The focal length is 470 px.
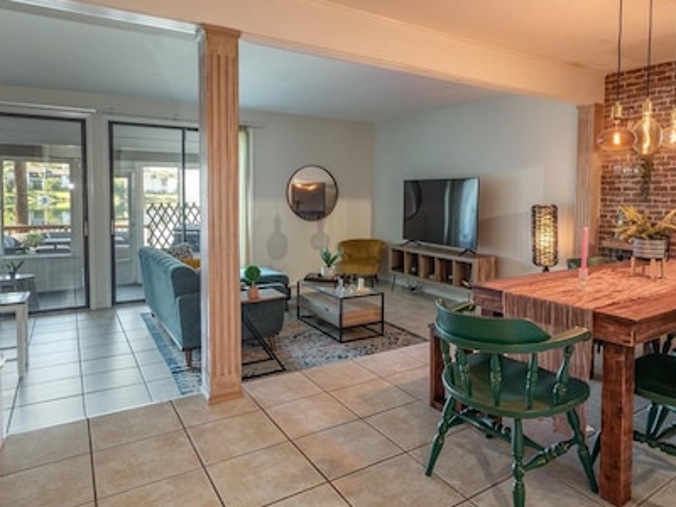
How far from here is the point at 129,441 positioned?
107 inches

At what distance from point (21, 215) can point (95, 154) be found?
1.07m

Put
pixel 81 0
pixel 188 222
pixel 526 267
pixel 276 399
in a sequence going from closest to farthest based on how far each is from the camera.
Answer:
pixel 81 0
pixel 276 399
pixel 526 267
pixel 188 222

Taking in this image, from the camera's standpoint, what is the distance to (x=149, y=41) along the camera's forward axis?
3.72m

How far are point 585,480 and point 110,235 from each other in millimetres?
5694

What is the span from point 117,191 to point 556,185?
532cm

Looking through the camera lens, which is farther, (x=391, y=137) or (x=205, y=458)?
(x=391, y=137)

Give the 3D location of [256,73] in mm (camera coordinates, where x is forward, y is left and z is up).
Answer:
(4651, 791, 1812)

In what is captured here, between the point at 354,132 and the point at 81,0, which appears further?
the point at 354,132

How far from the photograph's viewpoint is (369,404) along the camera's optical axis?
3.02m

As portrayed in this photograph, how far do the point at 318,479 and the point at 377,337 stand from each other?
2.30 meters

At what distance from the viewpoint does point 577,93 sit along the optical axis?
173 inches

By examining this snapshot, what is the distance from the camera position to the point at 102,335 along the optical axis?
491cm

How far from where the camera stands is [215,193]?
2927 mm

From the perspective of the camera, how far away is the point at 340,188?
7530mm

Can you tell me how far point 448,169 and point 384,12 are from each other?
3.39 meters

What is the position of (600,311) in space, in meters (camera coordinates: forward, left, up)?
(1.93, -1.15, -0.25)

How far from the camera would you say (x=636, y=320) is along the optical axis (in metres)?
1.80

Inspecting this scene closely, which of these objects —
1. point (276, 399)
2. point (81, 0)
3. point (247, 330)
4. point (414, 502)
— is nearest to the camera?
point (414, 502)

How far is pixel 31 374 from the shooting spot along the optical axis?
12.6ft

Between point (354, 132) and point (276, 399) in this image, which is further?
point (354, 132)

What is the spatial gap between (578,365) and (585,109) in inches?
129

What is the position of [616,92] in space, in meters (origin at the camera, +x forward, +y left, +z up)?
(4.45, -2.90, 1.68)
